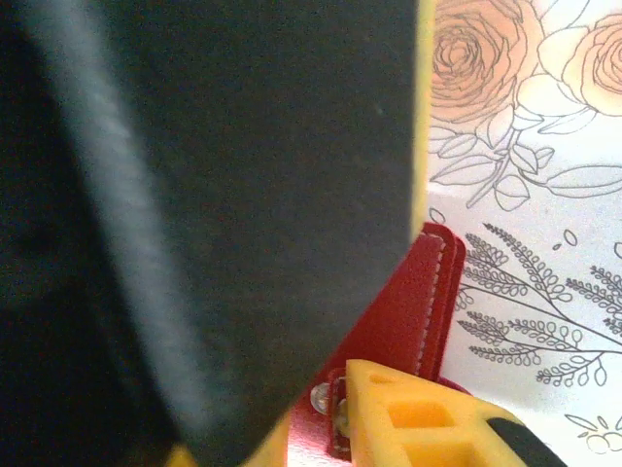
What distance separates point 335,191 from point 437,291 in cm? 6
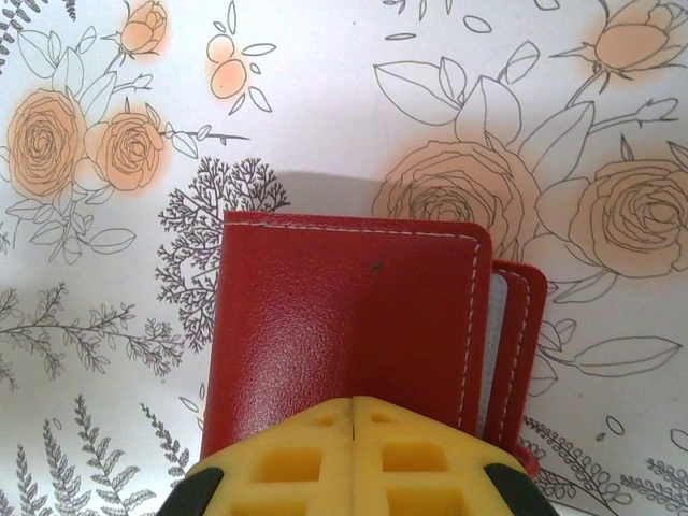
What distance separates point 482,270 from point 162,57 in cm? 12
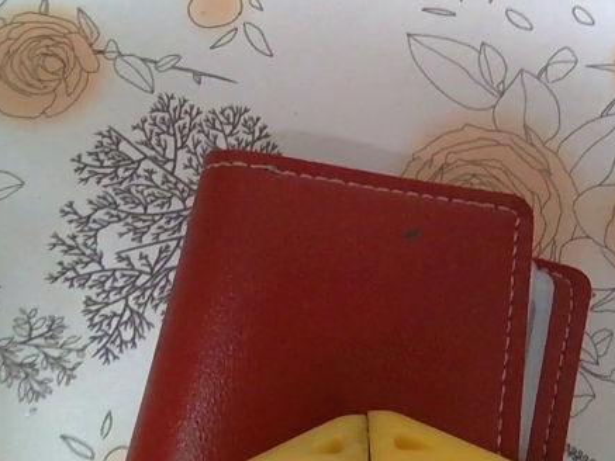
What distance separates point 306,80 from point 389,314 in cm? 6
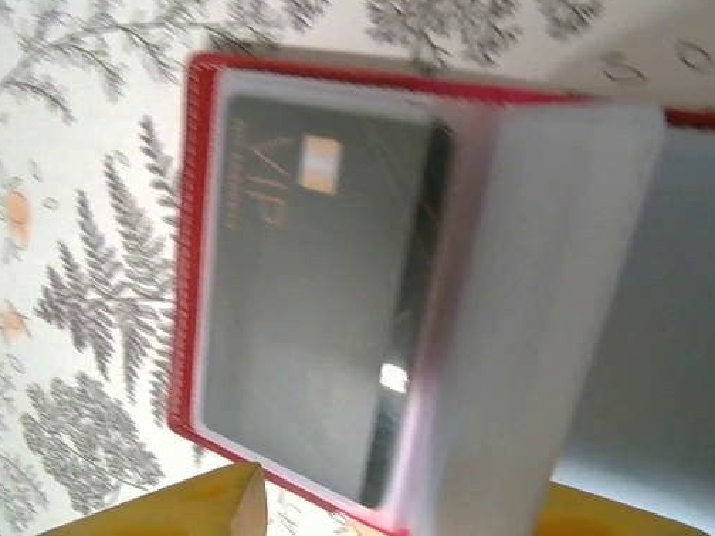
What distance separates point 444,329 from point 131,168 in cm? 10
